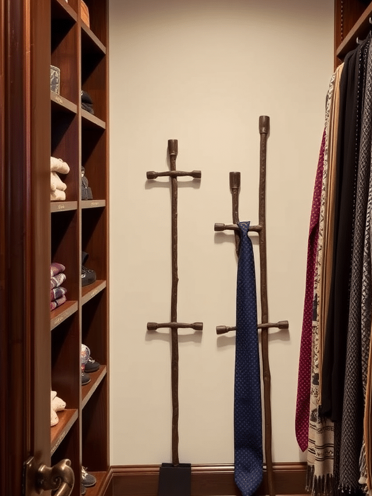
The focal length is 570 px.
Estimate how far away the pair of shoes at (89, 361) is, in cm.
234.4
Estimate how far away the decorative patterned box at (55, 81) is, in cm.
193.1
